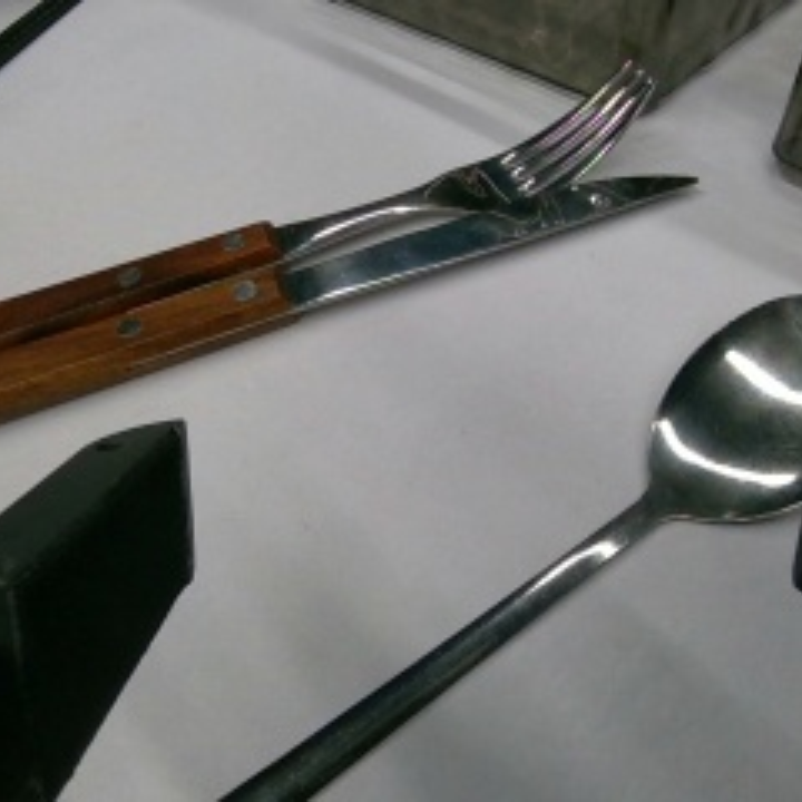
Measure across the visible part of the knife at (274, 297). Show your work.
Physical size: about 1.5 cm
Edges: (264, 266), (283, 323)
Apparent size = sqrt((283 - 264)^2 + (323 - 266)^2) = 60 px
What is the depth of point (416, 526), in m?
0.139
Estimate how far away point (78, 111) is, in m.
0.244
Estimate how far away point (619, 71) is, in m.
0.196
